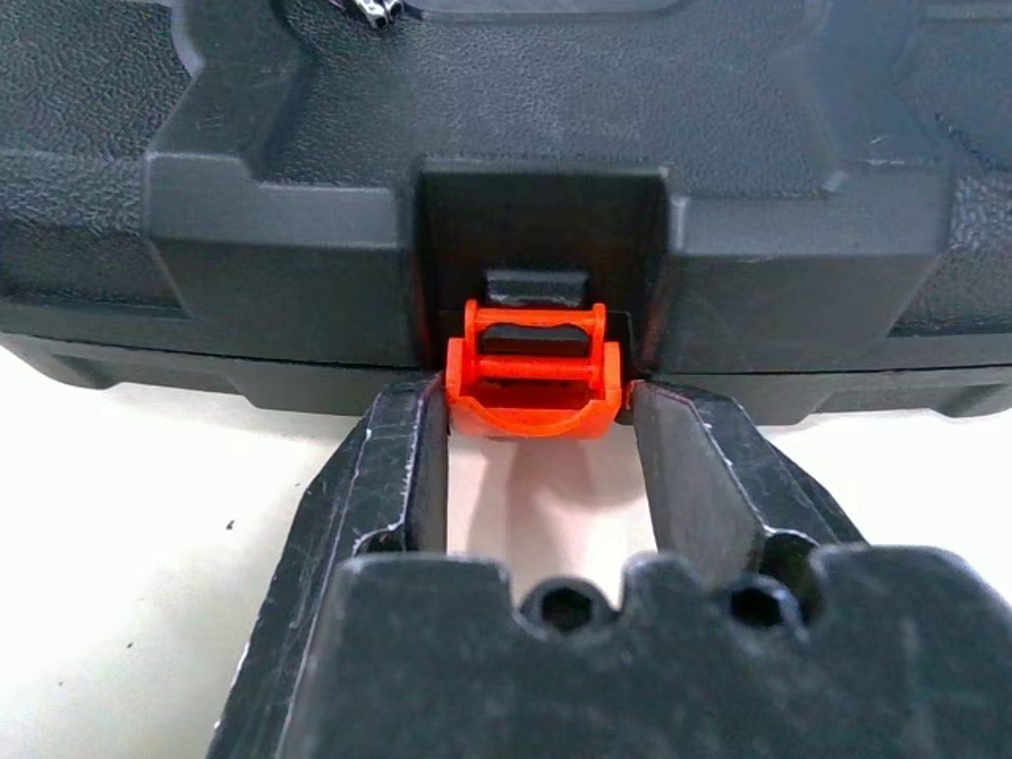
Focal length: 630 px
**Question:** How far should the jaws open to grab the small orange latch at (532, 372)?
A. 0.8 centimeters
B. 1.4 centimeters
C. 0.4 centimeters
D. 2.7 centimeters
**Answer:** D.

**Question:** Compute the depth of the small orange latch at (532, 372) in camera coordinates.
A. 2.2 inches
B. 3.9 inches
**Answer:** B.

